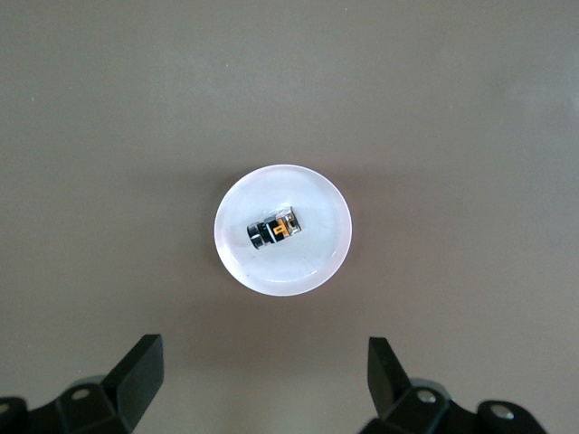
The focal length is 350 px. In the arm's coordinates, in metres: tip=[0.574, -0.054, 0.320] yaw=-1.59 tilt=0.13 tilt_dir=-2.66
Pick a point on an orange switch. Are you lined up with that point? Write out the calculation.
Orange switch: at (276, 230)
Where the gripper would land: (266, 209)
Error right in the picture ~ 0.012 m
Error up in the picture ~ -0.022 m
Picture right, in the arm's axes = (cos(yaw), sin(yaw)) = (cos(-1.59), sin(-1.59)) = (-0.019, -1.000)
Picture up, in the arm's axes = (-sin(yaw), cos(yaw)) = (1.000, -0.019)
Move = error right * picture right + error up * picture up = 0.012 * (-0.019, -1.000) + (-0.022) * (1.000, -0.019) = (-0.022, -0.012) m
Target = tip + move = (0.574, -0.054) + (-0.022, -0.012) = (0.552, -0.066) m
Distance to move = sqrt((-0.022)**2 + (-0.012)**2) = 0.025 m
Lined up (within 0.02 m)? 0.025 >= 0.02, so no
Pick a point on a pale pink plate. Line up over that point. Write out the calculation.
Pale pink plate: at (308, 271)
Where the gripper would land: (266, 209)
Error right in the picture ~ 0.058 m
Error up in the picture ~ -0.093 m
Picture right, in the arm's axes = (cos(yaw), sin(yaw)) = (cos(-1.59), sin(-1.59)) = (-0.019, -1.000)
Picture up, in the arm's axes = (-sin(yaw), cos(yaw)) = (1.000, -0.019)
Move = error right * picture right + error up * picture up = 0.058 * (-0.019, -1.000) + (-0.093) * (1.000, -0.019) = (-0.094, -0.056) m
Target = tip + move = (0.574, -0.054) + (-0.094, -0.056) = (0.480, -0.110) m
Distance to move = sqrt((-0.094)**2 + (-0.056)**2) = 0.109 m
Lined up before the move (within 0.02 m)? 0.109 >= 0.02, so no
